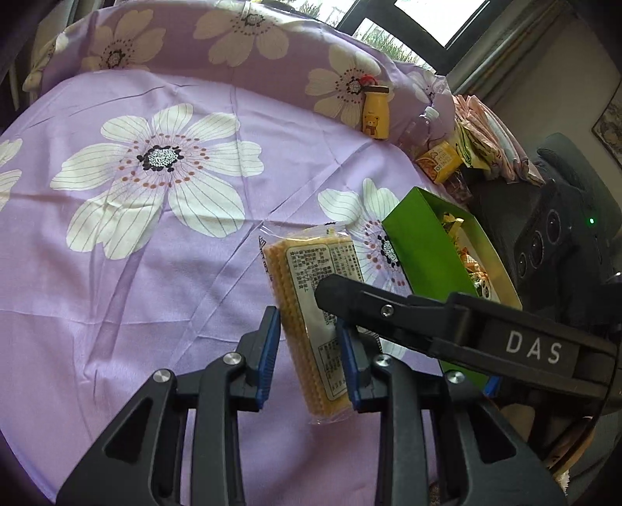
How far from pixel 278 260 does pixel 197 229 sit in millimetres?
99

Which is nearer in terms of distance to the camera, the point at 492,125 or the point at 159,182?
the point at 159,182

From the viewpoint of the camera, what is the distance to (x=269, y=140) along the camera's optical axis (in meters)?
0.30

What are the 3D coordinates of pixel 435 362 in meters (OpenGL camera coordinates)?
(0.133, -0.116, -0.212)

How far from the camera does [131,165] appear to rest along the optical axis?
17.5 cm

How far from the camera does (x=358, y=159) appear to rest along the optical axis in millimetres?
385

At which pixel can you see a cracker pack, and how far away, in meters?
[311, 296], 0.121 meters

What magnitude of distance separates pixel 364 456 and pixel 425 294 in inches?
7.02

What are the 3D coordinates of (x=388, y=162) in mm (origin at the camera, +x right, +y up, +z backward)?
(158, 190, -452)

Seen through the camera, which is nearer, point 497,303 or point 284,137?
point 497,303

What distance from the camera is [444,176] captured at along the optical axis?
57.7cm

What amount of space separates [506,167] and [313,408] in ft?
2.88

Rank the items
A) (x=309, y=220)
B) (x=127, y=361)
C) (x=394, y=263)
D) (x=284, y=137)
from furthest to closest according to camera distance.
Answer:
(x=284, y=137) > (x=394, y=263) > (x=309, y=220) > (x=127, y=361)

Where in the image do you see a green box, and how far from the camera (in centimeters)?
(420, 249), 25.1 centimeters

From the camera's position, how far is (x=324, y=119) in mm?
448

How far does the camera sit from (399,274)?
266 millimetres

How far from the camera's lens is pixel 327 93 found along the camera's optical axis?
0.47 meters

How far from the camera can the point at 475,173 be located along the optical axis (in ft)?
2.34

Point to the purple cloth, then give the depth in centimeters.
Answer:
(156, 273), 14.2 centimeters

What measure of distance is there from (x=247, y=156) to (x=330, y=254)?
191 millimetres
